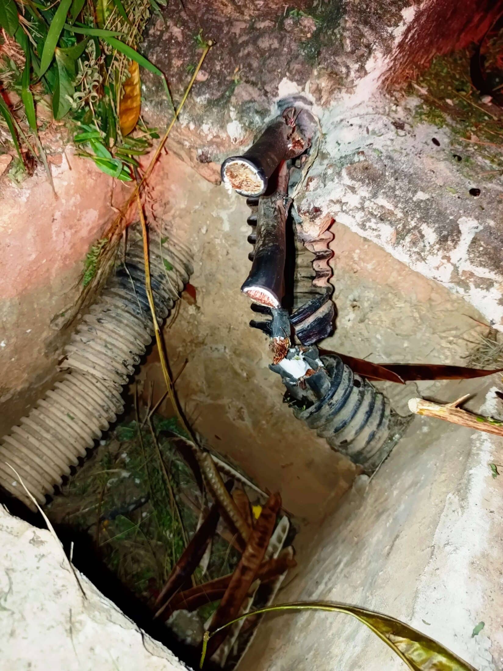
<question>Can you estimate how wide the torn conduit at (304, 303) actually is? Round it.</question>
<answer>Approximately 4 inches.</answer>
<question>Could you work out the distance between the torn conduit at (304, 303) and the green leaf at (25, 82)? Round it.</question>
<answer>Approximately 13 inches.</answer>
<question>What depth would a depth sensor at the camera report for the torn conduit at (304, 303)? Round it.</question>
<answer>Approximately 20 inches.</answer>
